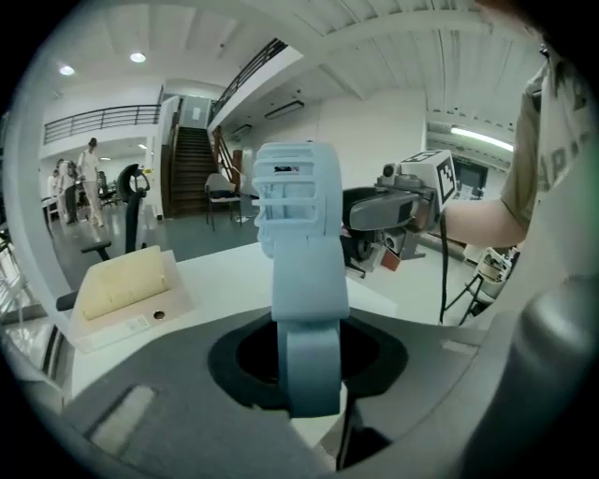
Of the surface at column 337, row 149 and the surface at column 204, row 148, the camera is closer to the surface at column 337, row 149.
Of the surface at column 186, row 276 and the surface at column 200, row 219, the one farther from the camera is the surface at column 200, row 219.
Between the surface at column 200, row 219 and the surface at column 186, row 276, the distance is 233 cm.
